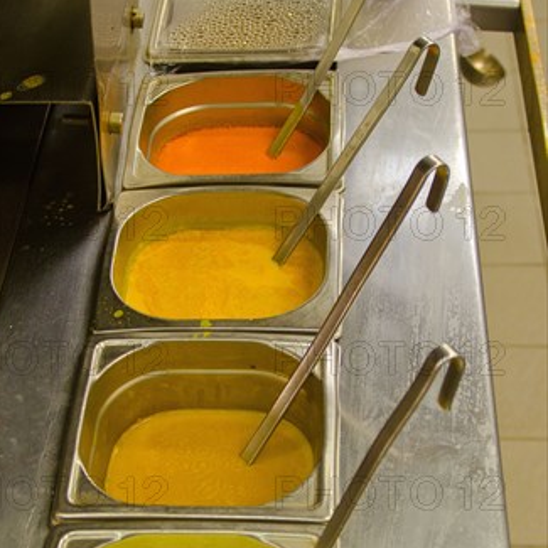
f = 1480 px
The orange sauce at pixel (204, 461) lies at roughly 976 millimetres from the camera.
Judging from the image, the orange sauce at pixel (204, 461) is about 134 millimetres long.
